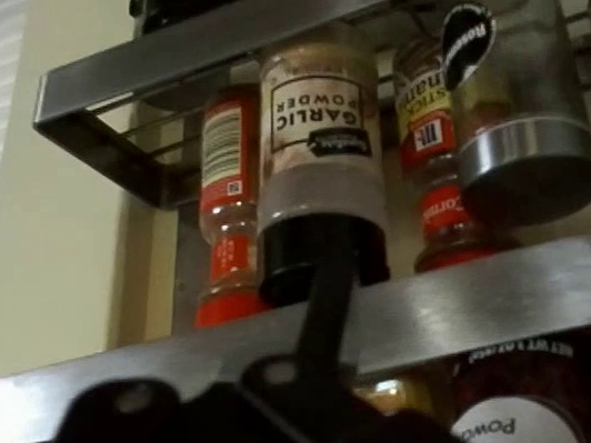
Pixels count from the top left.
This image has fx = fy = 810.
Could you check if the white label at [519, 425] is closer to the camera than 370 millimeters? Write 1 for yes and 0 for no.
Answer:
1
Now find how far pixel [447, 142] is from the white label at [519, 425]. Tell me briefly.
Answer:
They're about 122 millimeters apart.
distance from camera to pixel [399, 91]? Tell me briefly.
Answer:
I'd say 306 millimeters.
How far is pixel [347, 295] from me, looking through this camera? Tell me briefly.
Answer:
Pixel [347, 295] sits about 141 millimeters away.
